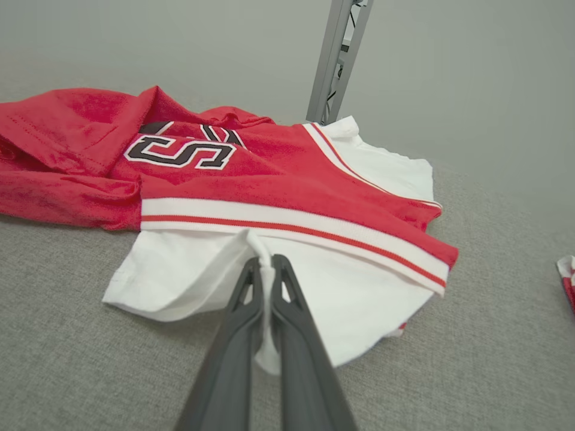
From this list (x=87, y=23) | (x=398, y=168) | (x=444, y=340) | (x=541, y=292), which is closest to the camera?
(x=444, y=340)

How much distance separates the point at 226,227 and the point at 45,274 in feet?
0.322

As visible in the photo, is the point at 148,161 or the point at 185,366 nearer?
the point at 185,366

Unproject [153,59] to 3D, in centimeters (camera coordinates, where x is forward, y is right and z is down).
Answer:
(68.1, -31.1, -36.1)

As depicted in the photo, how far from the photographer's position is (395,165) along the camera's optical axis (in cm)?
31.0

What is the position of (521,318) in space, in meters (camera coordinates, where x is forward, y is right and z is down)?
(0.190, 0.148, 0.065)

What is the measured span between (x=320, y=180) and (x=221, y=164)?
3.36 inches

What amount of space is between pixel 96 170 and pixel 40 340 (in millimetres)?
98

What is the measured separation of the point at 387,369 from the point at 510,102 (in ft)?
2.002

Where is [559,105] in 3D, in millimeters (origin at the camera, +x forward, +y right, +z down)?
(543, 468, -190)

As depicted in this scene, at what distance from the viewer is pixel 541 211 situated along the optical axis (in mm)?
324

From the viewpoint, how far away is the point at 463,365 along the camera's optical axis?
0.155m

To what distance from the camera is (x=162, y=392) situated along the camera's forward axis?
0.116m

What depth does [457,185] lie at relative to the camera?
32.4 centimetres

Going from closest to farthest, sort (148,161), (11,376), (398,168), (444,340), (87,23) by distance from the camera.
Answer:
(11,376) < (444,340) < (148,161) < (398,168) < (87,23)

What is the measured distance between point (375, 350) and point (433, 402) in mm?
34

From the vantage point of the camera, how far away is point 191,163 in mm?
191

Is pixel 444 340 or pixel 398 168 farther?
pixel 398 168

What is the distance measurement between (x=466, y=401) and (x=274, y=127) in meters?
0.244

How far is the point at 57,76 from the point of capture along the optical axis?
1.124 ft

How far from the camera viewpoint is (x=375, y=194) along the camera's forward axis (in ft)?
0.770

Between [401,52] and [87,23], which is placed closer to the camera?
[401,52]

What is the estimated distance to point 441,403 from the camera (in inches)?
5.41
